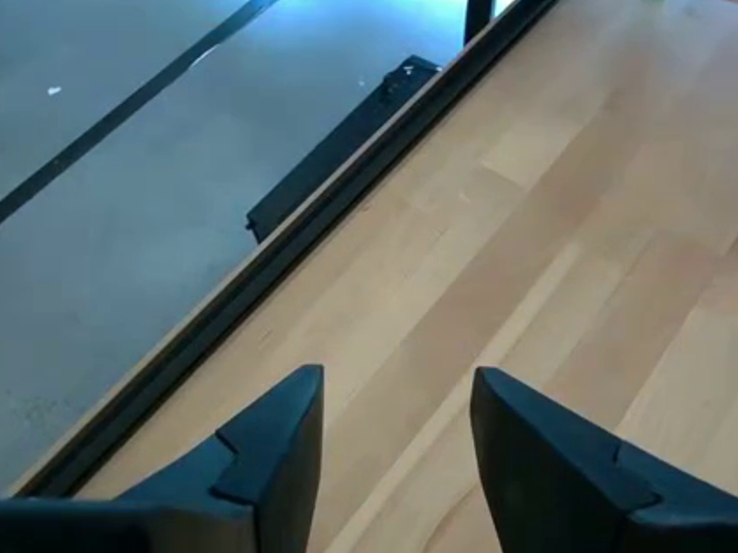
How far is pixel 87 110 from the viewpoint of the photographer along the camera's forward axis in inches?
71.17

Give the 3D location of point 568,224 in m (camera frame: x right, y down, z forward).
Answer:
(0.150, -0.039, 0.437)

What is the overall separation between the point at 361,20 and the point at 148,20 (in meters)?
0.764

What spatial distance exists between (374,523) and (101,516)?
33.2 cm

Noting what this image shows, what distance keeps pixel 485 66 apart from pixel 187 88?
1.528m

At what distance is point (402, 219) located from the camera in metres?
0.448

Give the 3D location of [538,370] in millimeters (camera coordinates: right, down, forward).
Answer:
(112, 63, 381)

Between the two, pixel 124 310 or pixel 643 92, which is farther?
pixel 124 310

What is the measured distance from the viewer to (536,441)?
2.99 inches

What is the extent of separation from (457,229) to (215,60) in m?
1.694

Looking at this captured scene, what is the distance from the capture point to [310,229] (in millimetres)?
435

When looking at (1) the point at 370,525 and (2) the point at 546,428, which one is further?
(1) the point at 370,525

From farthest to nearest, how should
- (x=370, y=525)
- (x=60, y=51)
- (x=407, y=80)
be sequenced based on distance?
1. (x=60, y=51)
2. (x=407, y=80)
3. (x=370, y=525)

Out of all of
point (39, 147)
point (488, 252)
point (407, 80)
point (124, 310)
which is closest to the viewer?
point (488, 252)

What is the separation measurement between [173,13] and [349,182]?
6.296 ft

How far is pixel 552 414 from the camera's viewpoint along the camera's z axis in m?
0.083

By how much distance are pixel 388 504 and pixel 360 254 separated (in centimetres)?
18.1

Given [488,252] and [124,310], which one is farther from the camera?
[124,310]

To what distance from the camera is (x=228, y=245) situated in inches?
59.01

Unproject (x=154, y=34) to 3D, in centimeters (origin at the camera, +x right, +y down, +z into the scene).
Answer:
(-75.0, -84.2, 197.6)

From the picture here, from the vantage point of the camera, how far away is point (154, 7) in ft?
6.725

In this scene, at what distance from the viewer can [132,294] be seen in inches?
56.50

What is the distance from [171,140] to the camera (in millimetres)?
1714
